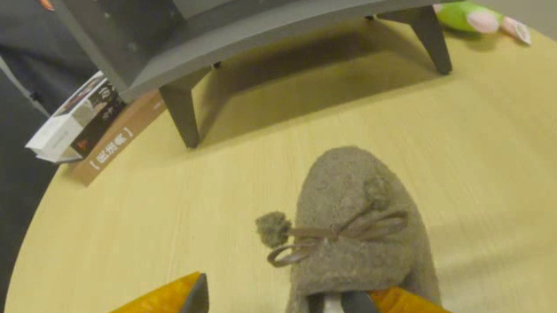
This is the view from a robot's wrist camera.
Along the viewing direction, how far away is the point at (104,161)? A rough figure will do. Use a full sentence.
The z-distance from the camera to the point at (104,161) is 0.40 meters.
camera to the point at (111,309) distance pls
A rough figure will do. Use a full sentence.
By my estimate, the point at (111,309) is 0.20 meters from the camera.
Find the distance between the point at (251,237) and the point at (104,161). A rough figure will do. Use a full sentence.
distance from the point at (251,237) to the point at (104,161) is roughly 0.32 meters
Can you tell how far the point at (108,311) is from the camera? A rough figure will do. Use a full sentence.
Relative to the camera, the point at (108,311) sits at a depth of 0.20 meters.
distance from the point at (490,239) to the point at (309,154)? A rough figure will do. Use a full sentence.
The point at (309,154) lies at a distance from the point at (490,239) of about 0.19 meters.
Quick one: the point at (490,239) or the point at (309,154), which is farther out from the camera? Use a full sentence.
Seen from the camera, of the point at (309,154) and the point at (490,239) the further one is the point at (309,154).
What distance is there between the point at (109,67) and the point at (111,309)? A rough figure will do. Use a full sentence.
The distance separating the point at (109,67) and the point at (111,309) is roughly 0.28 meters.
